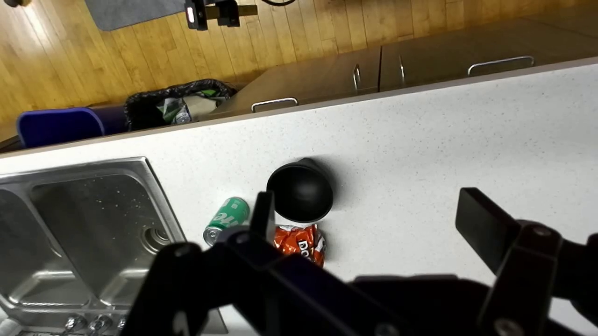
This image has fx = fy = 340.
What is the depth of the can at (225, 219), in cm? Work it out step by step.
True size ≈ 11.1 cm
Opposite edges: (205, 240), (244, 201)
Apparent size = √((244 − 205)² + (240 − 201)²) = 55 px
Distance = focal length × true size ÷ apparent size = 340 × 11.1 ÷ 55 = 68.6 cm
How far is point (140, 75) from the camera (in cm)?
160.9
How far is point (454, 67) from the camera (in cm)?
71.4
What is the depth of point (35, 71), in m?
1.733
